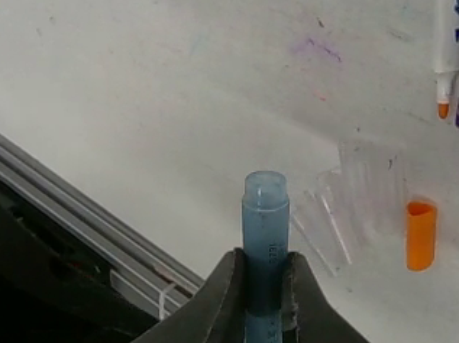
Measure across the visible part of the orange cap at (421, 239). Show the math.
Real size ≈ 3.3 cm
Edges: (421, 200), (421, 271)
Size in pixels = 271 - 200 = 71 px
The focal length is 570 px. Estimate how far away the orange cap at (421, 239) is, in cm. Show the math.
Distance from the camera = focal length × real size / size in pixels = 570 × 3.3 / 71 = 26.5 cm
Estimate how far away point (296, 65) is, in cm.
26.0
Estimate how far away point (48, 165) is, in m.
0.448
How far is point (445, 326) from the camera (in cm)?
27.6
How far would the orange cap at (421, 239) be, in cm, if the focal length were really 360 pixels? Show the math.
Distance from the camera = focal length × real size / size in pixels = 360 × 3.3 / 71 = 16.7 cm
